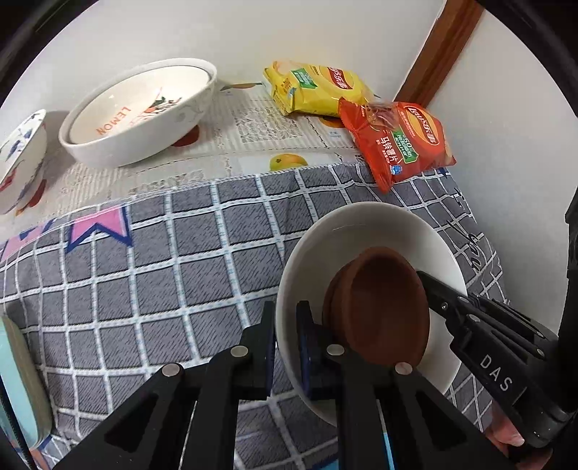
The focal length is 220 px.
Operator: Tell me the distance from the camera to point column 247, row 150. Measure in inches. Answer in a sentence.
Robot: Looking through the camera, point column 247, row 150 is about 8.6 inches away.
Operator: Quick one: depth of point column 301, row 118 (inches)? Answer in a sentence.
Robot: Relative to the camera, point column 301, row 118 sits at a depth of 10.3 inches.
Operator: Distance from camera to point column 417, row 197 minus distance to point column 452, row 272: what is it (inches)? Answer in a sentence.
Robot: Relative to the camera, point column 417, row 197 is deeper than point column 452, row 272 by 5.1 inches.
Operator: Straight-line distance, point column 301, row 118 to point column 417, row 197 (inches)? Answer in a sentence.
Robot: The real-world distance between point column 301, row 118 and point column 417, row 197 is approximately 7.3 inches.
